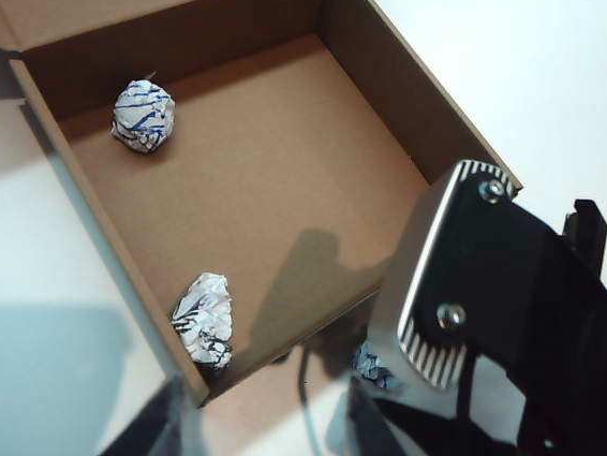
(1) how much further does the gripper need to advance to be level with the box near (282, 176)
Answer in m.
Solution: 0.215
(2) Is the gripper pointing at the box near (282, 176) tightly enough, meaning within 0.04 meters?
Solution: No
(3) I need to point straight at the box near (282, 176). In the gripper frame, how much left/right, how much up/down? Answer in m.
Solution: left by 0.013, down by 0.058
